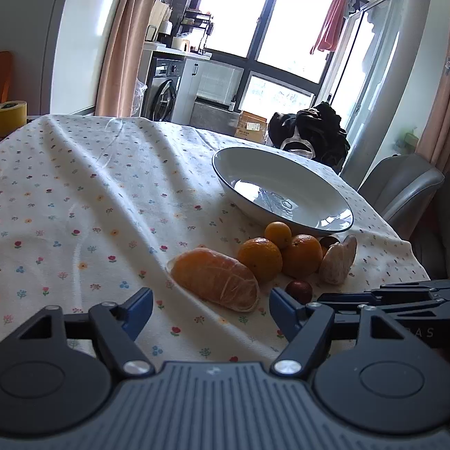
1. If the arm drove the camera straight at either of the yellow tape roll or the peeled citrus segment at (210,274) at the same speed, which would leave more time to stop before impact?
The yellow tape roll
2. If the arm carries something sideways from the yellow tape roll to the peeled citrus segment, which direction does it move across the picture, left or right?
Right
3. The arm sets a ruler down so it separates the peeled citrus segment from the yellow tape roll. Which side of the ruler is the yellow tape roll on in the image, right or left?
Left
